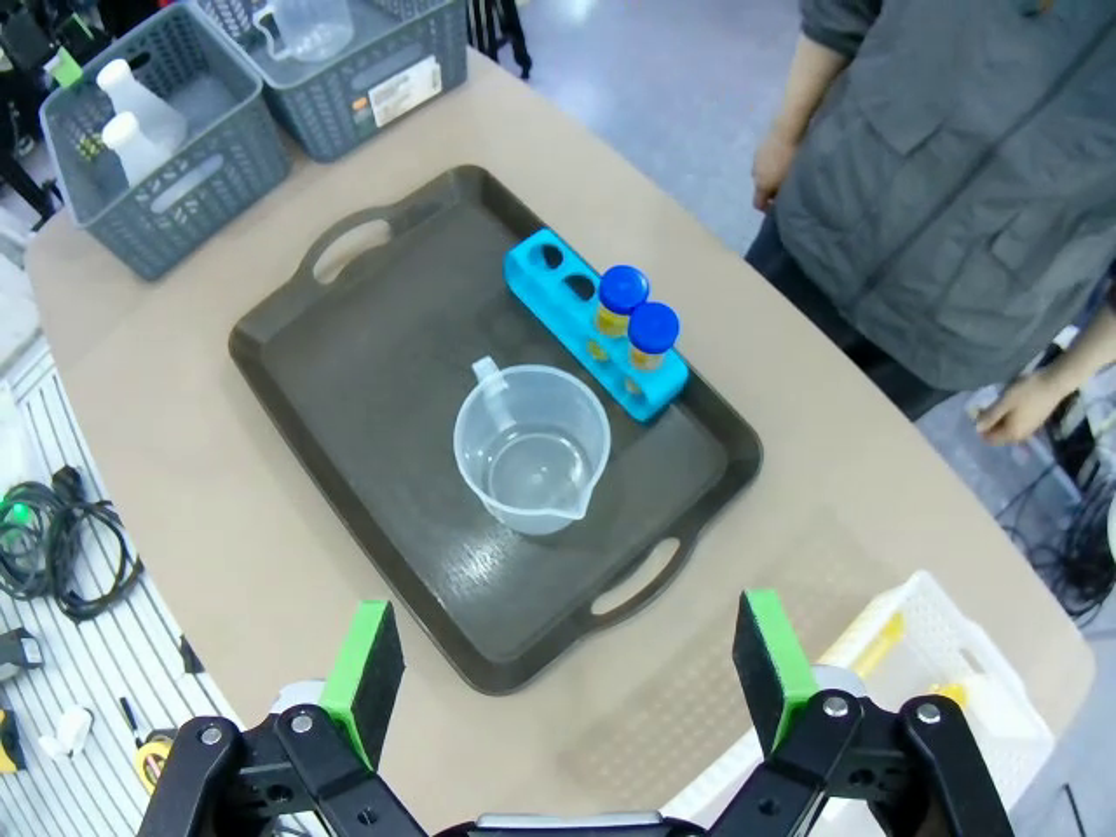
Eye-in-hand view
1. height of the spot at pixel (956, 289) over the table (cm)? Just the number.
2.5
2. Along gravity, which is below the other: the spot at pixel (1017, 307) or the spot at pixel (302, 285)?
spot at pixel (302, 285)
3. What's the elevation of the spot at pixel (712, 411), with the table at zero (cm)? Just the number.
2.3
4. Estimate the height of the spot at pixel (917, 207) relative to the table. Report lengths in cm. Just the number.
6.6
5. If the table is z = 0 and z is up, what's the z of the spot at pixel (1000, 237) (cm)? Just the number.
10.2
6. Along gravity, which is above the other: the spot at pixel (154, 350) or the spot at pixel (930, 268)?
spot at pixel (930, 268)
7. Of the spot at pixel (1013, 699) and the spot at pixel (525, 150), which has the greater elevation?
spot at pixel (1013, 699)
